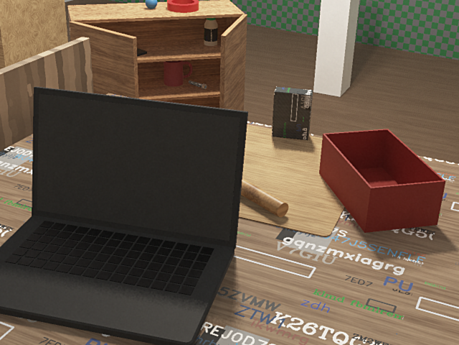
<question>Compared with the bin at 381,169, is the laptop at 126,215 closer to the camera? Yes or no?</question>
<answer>yes</answer>
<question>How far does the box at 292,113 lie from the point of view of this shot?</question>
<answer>Close to 130.1 cm.</answer>
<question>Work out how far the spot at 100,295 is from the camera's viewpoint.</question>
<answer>Maybe 85.3 cm.</answer>
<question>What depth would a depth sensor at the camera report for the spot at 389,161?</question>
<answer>118.5 cm or so.</answer>
